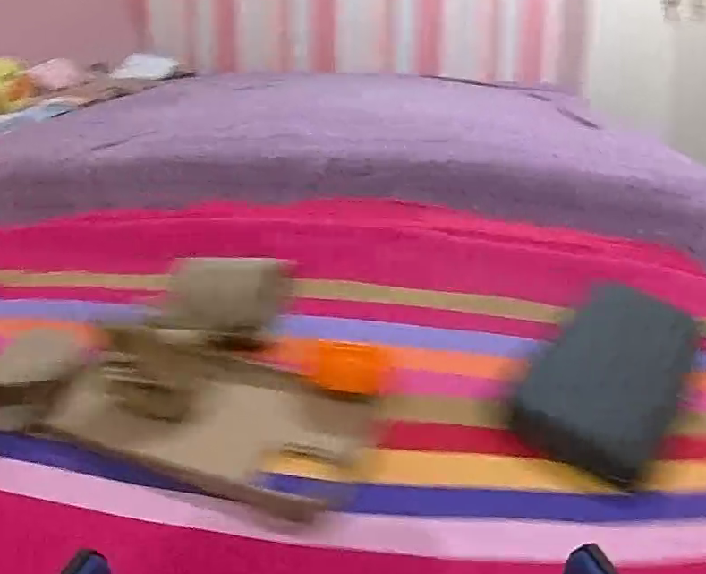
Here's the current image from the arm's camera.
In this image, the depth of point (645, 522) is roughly 17.8 cm.
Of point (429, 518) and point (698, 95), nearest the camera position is point (429, 518).
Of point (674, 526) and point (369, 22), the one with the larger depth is point (369, 22).
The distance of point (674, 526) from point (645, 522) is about 1.3 cm.
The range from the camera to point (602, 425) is 21.1 cm.
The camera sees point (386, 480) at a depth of 20.3 cm.
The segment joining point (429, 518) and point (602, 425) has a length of 8.6 cm.
